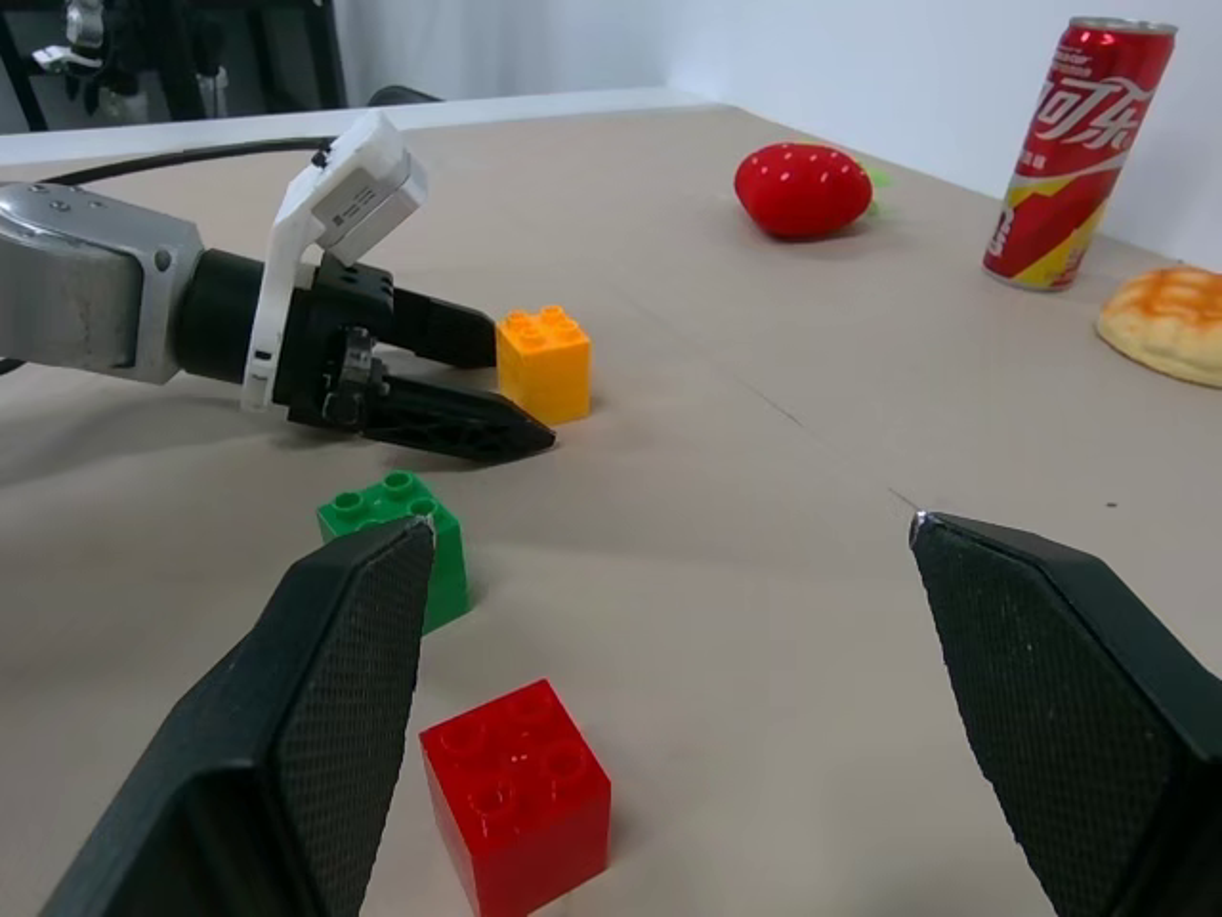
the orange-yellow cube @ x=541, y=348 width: 3.9 centimetres.
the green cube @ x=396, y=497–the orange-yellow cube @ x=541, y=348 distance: 10.7 centimetres.
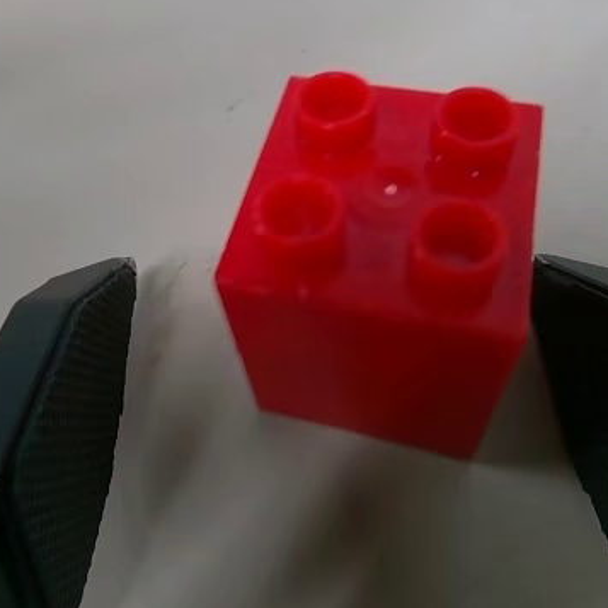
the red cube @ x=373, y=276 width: 3.2 centimetres.
